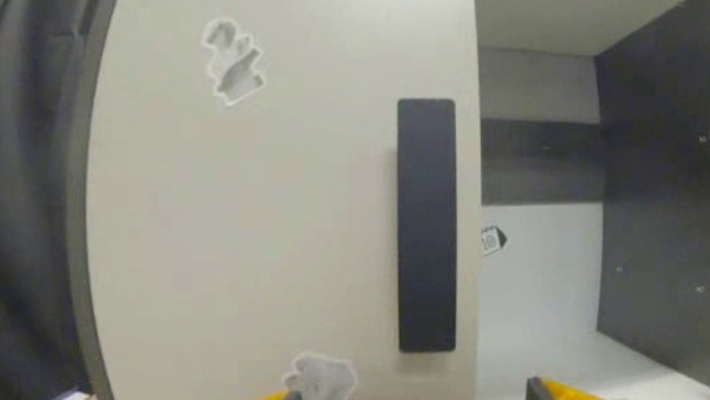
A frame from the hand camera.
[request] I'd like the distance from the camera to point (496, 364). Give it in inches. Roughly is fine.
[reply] 18 in.
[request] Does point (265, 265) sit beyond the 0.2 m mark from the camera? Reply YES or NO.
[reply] YES.
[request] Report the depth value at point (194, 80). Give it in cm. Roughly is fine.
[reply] 25 cm.
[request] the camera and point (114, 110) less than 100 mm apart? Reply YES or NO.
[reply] NO.
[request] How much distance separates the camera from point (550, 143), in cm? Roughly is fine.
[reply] 51 cm.
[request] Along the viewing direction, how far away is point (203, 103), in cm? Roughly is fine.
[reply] 25 cm.
